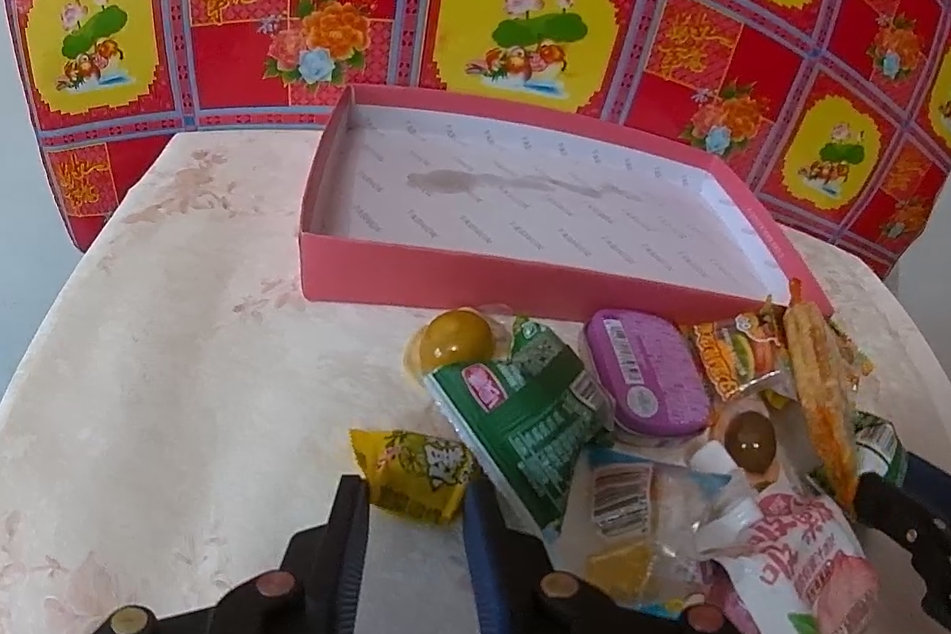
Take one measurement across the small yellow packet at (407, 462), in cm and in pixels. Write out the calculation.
Physical size ≈ 2.4 cm
Opposite edges: (397, 517), (413, 433)
Size in the image = √((413 − 397)² + (517 − 433)²) = 86 px
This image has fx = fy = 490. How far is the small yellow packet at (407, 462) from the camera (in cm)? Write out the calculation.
Distance = focal length × physical size / size in the image = 490 × 2.4 / 86 = 13.7 cm
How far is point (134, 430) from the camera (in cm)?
14.6
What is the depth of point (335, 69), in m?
0.27
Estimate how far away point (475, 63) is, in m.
0.27
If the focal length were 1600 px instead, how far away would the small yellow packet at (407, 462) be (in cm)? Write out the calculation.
Distance = focal length × physical size / size in the image = 1600 × 2.4 / 86 = 44.7 cm
